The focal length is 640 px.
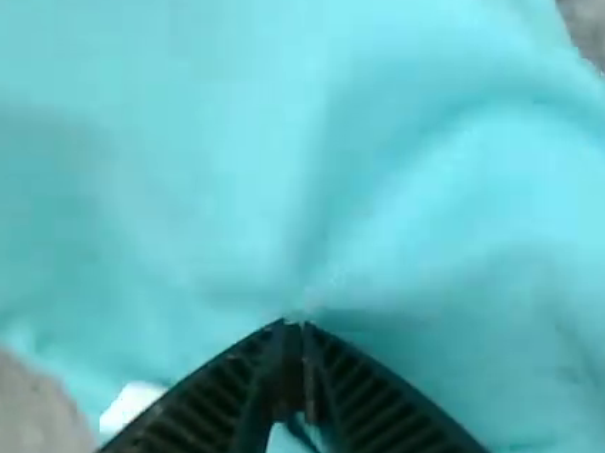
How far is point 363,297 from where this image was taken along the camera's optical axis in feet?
0.464

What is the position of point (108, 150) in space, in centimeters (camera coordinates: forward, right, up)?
(14.3, -4.1, 1.6)

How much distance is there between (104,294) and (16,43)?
0.058 meters

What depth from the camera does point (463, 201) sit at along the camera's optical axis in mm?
132

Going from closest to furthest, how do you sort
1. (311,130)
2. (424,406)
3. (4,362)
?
1. (424,406)
2. (311,130)
3. (4,362)

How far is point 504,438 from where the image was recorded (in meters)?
0.150

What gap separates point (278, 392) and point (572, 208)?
69mm

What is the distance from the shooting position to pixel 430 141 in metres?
0.132

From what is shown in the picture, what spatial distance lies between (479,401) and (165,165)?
0.292ft

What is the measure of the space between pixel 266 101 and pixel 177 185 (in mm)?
28

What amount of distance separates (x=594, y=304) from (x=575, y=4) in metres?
0.064

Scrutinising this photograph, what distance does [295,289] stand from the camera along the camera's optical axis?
0.476 ft

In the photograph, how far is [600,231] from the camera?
12.8 cm

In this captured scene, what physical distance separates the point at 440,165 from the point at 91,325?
0.094 meters

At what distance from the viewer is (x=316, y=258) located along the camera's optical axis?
14.2 centimetres

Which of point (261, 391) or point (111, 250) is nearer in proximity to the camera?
point (261, 391)

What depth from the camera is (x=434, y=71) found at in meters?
0.126

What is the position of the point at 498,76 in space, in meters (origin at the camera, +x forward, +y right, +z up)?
(0.126, 0.038, 0.029)

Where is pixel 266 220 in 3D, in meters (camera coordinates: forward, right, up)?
(0.140, -0.008, 0.001)

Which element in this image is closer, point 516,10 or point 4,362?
point 516,10

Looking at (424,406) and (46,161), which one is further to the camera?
(46,161)

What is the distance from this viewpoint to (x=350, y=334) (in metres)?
0.146

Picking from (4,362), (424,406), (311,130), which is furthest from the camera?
(4,362)
